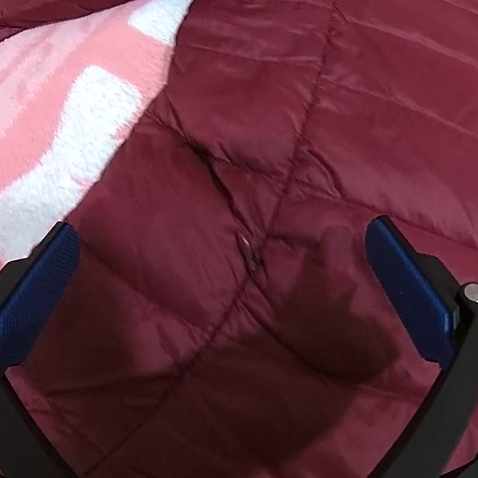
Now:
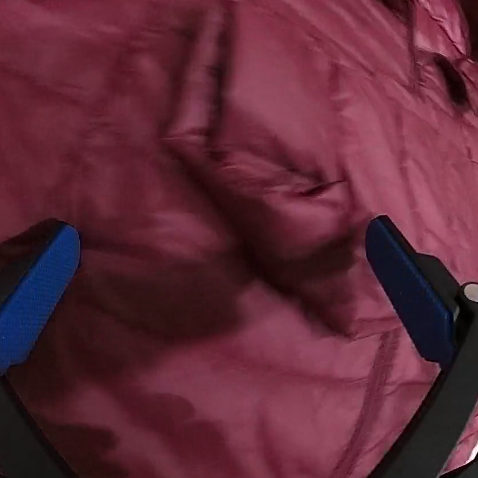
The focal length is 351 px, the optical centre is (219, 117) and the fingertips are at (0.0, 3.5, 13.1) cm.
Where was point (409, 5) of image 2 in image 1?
out of view
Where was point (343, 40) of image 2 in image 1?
[471, 7]
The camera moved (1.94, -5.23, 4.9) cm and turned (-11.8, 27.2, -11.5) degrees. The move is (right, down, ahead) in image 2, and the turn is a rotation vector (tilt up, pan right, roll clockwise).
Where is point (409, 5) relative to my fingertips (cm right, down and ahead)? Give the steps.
Same point in image 1: out of view, so can't triangulate
Depth by eye ≈ 23.9 cm
Right of the camera ≈ 15.1 cm
Down from the camera ≈ -8.9 cm
Offset = (right, down, depth) - fingertips = (15.1, -8.9, 23.9) - (0.0, 3.5, 13.1) = (15.1, -12.4, 10.8) cm
If I closed now, would that point be between the fingertips? no
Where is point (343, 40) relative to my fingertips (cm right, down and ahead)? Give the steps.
Same point in image 1: (471, 7)
Lens distortion: large, but it has little effect on this depth
Corrected for the turn = (471, 7) rotated by (11.8, -27.2, 11.5) degrees = (300, -16)
Disparity in y = -16 - 40 = -56 px
Pixels from centre = -16 - 117 = -133 px
Depth = (focal length * move down - pixels from centre * move ahead) / disparity = (351 * (-5.23) - (-133) * 4.9) / (-56) = (-1835.73 - (-651.7)) / (-56) = -1184.03 / (-56) = 21.1 cm
Right of the camera ≈ 7.9 cm
Down from the camera ≈ -5.0 cm
Offset = (right, down, depth) - fingertips = (7.9, -5.0, 21.1) - (0.0, 3.5, 13.1) = (7.9, -8.5, 8.0) cm
If I closed now, would that point be between the fingertips? no
